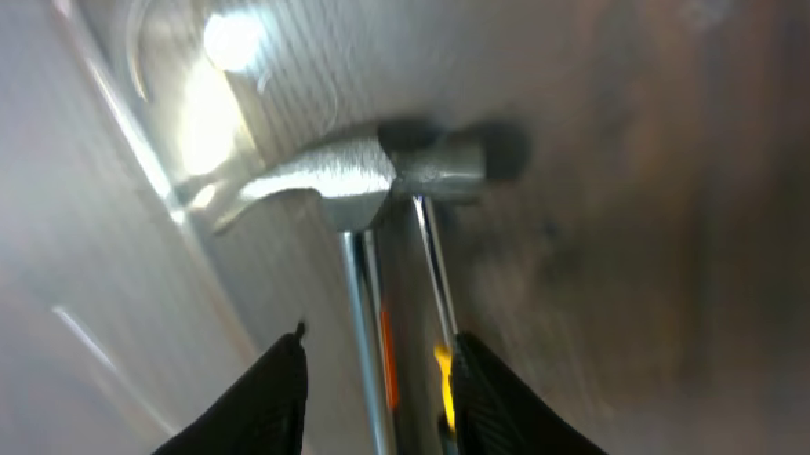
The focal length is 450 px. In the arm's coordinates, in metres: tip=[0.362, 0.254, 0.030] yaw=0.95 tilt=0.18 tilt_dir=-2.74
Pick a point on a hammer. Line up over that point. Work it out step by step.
Hammer: pixel (376, 166)
Going straight down, the gripper lands at: (396, 285)
Gap right in the picture ≈ -0.005 m
Gap up in the picture ≈ 0.036 m
Picture right, in the arm's axes = (cos(yaw), sin(yaw)) = (cos(0.95), sin(0.95)) = (0.582, 0.813)
Picture up, in the arm's axes = (-sin(yaw), cos(yaw)) = (-0.813, 0.582)
Move = gap right × picture right + gap up × picture up = -0.005 × (0.582, 0.813) + 0.036 × (-0.813, 0.582) = (-0.032, 0.017) m
New position = tip + move = (0.362, 0.254) + (-0.032, 0.017) = (0.330, 0.271) m
Distance to move = √((-0.032)² + 0.017²) = 0.036 m
Lined up already (within 0.02 m)? 0.036 ≥ 0.02, so no
